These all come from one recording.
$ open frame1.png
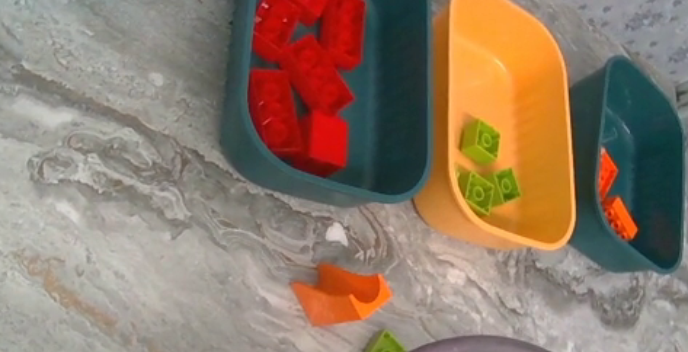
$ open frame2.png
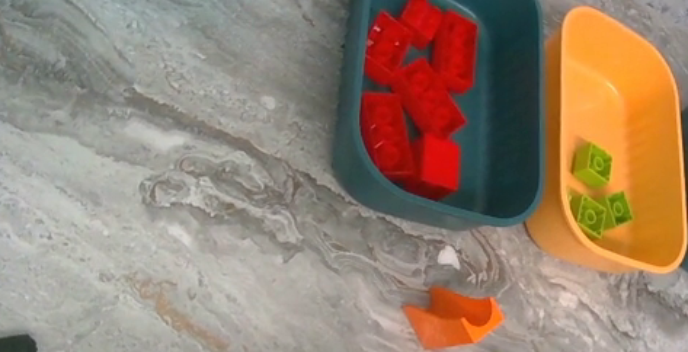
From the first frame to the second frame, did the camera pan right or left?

Left.

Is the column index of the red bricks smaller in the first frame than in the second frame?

Yes.

